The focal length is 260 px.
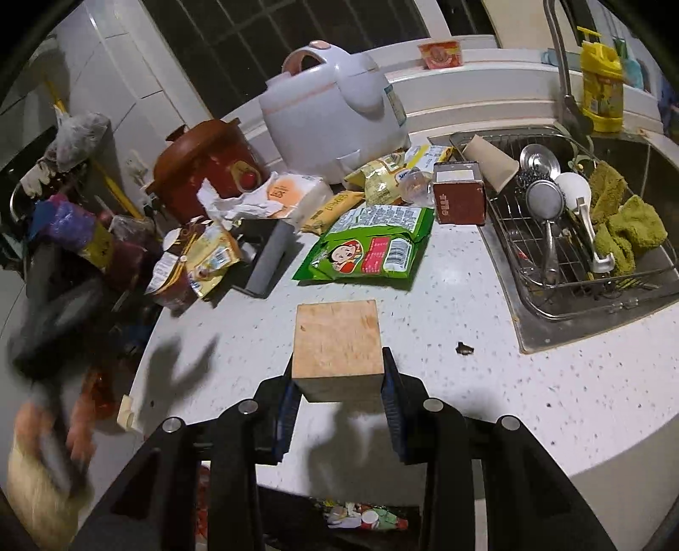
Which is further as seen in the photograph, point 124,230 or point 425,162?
point 124,230

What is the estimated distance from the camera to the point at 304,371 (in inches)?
3.89

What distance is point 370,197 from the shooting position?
29.1cm

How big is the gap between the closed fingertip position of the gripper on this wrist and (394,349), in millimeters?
76

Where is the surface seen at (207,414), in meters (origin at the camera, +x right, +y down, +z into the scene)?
(-0.137, 0.124, 0.221)

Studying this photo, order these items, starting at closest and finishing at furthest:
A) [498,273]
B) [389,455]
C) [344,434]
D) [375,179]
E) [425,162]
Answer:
[389,455] < [344,434] < [498,273] < [375,179] < [425,162]

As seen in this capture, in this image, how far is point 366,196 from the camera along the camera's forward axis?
294 millimetres

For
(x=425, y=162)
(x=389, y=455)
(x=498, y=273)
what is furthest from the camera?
(x=425, y=162)

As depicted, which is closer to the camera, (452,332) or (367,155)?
(452,332)

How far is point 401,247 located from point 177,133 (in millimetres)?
469

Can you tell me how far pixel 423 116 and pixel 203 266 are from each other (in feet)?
1.584

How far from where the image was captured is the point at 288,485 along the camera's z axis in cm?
15.2

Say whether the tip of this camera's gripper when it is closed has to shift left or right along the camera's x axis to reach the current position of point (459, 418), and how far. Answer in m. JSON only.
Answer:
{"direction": "right", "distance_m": 0.033}

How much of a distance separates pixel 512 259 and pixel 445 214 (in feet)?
0.277

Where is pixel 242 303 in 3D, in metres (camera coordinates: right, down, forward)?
(-0.122, 0.012, 0.307)

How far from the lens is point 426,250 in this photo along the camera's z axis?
24.3 centimetres

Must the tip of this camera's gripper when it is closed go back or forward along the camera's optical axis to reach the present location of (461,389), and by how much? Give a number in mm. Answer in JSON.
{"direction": "forward", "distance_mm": 24}

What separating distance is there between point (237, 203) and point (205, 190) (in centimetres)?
6.0

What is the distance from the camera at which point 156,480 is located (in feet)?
0.128

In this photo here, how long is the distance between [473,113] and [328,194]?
36.4 centimetres

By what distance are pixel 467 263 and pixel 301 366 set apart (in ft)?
0.593

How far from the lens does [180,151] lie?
1.089ft

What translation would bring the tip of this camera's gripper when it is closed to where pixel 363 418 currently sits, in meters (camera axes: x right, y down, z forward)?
(0.014, 0.051, 0.039)

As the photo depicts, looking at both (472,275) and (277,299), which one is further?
(277,299)

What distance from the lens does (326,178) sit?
1.143 feet

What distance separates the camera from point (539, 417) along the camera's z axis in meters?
0.117

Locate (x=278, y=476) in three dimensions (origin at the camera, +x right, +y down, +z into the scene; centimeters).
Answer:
(-4.8, 14.0, 15.9)
